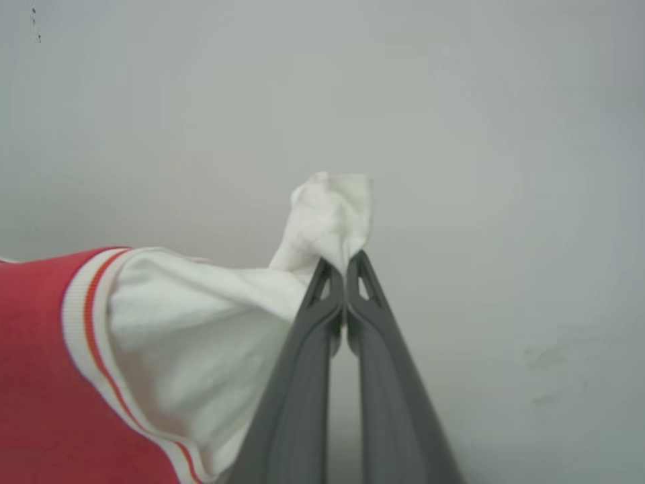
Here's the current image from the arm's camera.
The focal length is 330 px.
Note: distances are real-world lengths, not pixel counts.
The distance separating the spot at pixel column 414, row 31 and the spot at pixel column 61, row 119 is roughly 0.41 m.
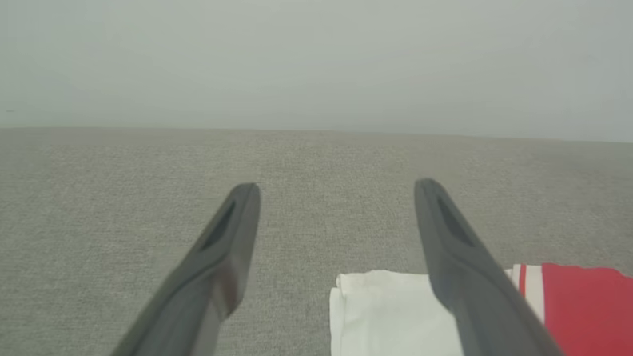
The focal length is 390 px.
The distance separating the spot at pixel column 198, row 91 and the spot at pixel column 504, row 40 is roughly 0.48 m.
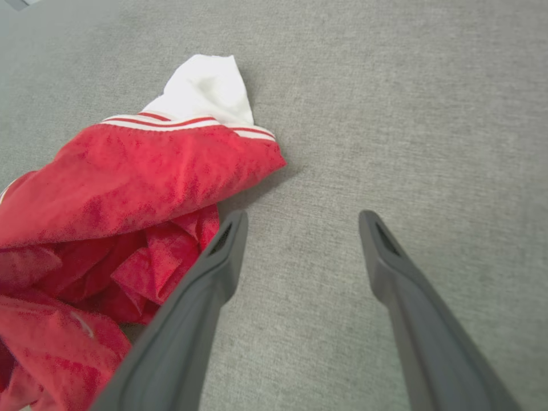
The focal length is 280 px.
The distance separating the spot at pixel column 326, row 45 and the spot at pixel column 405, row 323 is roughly 0.21 m.
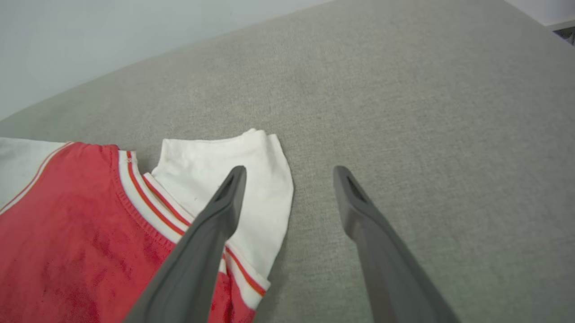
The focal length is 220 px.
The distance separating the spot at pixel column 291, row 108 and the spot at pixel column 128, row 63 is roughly 0.60 m.
